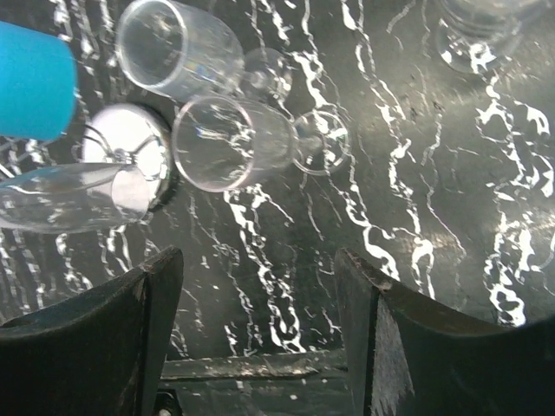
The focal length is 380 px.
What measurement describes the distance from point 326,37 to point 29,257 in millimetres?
579

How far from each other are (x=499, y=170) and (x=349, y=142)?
0.139 metres

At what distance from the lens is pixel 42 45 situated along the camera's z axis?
0.259 m

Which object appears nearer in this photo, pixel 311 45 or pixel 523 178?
pixel 523 178

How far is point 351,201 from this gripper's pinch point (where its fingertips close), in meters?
0.262

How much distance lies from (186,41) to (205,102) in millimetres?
56

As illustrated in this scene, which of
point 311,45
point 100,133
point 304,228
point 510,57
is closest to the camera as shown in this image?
point 510,57

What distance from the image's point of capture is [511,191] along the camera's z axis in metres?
0.337

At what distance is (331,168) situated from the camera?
0.397m

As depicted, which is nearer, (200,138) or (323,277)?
(200,138)

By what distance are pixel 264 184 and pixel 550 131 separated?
0.275m

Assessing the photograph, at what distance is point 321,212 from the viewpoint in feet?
1.344

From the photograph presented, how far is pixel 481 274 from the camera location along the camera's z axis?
35.8cm

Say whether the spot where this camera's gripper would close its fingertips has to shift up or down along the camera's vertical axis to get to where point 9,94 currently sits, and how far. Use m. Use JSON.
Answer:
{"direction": "up", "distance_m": 0.093}

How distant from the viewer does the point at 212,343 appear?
0.498 meters

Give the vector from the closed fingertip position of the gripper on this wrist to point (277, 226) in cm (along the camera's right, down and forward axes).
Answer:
(0.8, 0.2, 28.4)

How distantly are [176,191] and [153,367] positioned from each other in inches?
15.11

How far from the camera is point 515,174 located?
33.4 centimetres

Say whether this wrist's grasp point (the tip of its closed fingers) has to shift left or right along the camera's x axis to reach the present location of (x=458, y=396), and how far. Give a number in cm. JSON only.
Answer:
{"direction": "right", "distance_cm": 3.6}

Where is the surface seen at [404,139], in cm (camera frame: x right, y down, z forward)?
(12.3, -6.7, 36.5)

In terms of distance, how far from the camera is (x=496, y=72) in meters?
0.327

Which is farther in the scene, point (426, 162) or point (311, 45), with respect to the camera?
point (311, 45)

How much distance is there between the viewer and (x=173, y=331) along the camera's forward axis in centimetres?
52.1

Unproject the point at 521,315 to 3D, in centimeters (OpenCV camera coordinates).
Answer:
(23.0, 10.1, 35.1)

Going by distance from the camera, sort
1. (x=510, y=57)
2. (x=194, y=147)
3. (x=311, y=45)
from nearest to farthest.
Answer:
(x=194, y=147) → (x=510, y=57) → (x=311, y=45)

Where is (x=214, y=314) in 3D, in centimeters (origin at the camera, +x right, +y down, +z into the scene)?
(-8.2, 13.9, 48.8)
